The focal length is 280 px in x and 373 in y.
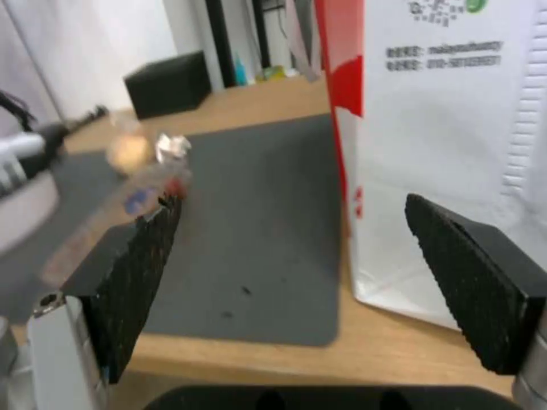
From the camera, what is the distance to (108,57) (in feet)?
2.889

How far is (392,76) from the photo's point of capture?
178 mm

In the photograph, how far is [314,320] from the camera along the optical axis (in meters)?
0.259

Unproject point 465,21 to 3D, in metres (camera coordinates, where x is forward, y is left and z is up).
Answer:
(0.147, -0.103, 0.074)

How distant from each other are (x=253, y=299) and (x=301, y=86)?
1.699 ft

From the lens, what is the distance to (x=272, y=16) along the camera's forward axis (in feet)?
5.306

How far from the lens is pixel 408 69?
0.171 meters

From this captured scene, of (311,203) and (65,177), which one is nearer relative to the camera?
(311,203)

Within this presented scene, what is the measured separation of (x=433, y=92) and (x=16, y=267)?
57.3 cm

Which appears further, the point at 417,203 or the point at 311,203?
the point at 311,203

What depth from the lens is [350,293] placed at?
270mm

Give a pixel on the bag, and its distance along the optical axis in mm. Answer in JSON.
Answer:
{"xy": [444, 142], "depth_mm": 173}

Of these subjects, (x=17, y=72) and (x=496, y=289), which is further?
(x=17, y=72)

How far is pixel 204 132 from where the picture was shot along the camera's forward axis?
63.0 centimetres

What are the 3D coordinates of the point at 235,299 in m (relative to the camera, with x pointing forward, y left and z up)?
(0.296, 0.041, -0.076)

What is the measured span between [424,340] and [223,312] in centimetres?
18.7

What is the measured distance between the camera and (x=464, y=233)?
9.1cm

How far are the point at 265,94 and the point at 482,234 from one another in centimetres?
67.4
